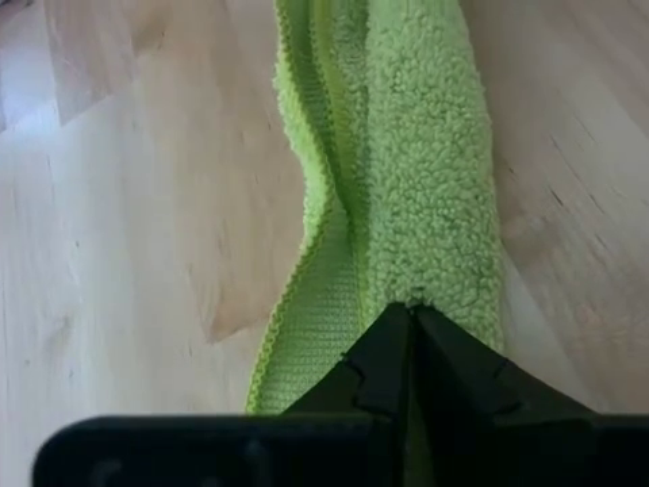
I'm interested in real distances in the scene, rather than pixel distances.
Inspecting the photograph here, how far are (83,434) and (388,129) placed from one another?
9.2 cm

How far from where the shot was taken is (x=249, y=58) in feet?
0.482

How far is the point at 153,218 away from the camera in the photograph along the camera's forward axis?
0.145m

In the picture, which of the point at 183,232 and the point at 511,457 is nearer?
the point at 511,457

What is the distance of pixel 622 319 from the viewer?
86 millimetres

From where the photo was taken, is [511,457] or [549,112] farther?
[549,112]

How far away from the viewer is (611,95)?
0.099 m

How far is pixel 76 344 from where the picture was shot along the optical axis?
0.143 m

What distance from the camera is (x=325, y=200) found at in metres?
0.112

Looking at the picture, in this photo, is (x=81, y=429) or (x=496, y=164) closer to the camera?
(x=81, y=429)

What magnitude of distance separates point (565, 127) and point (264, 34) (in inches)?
3.92

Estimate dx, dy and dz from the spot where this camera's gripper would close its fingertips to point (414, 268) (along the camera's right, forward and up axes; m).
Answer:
(-0.001, -0.008, 0.014)

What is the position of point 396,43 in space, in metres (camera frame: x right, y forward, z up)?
(0.019, 0.112, 0.052)

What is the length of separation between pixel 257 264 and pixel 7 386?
94mm

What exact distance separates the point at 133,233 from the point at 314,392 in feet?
0.343

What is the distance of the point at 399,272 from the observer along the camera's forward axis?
3.99 inches

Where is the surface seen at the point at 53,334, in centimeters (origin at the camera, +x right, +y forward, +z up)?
(-8.6, 14.8, -2.9)

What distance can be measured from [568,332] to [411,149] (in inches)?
2.17

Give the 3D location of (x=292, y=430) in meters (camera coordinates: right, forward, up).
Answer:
(-0.002, 0.035, -0.015)

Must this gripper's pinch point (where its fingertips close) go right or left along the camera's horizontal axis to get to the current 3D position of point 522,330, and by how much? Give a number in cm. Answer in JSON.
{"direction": "right", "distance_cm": 2.2}

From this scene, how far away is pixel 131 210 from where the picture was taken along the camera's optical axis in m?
0.150

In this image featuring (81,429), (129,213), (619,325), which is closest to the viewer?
(81,429)

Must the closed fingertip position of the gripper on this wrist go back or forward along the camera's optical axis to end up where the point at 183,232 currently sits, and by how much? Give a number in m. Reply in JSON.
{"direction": "forward", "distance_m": 0.031}

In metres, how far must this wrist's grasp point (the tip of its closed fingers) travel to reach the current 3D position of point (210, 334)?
0.056

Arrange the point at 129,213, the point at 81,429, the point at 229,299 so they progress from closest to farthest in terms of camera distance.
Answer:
the point at 81,429, the point at 229,299, the point at 129,213

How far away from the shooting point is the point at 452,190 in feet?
0.332
